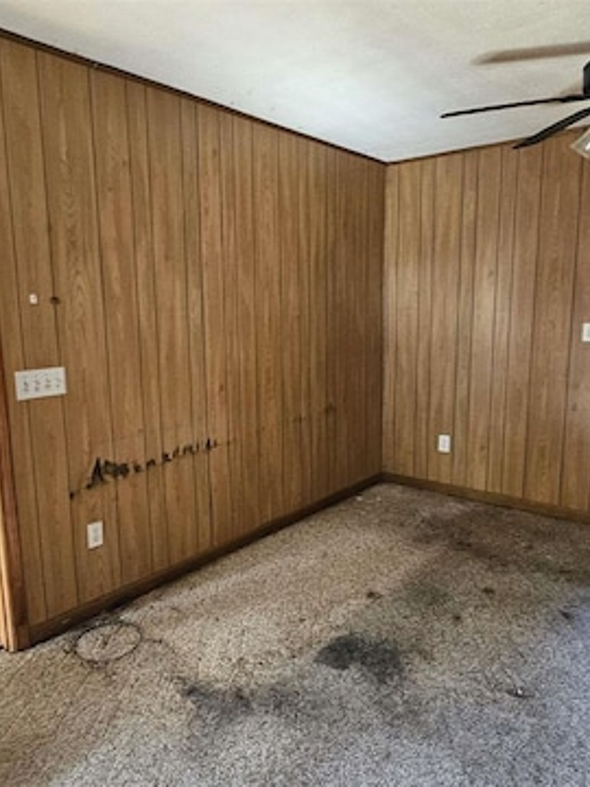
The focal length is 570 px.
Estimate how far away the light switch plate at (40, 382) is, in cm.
237.5
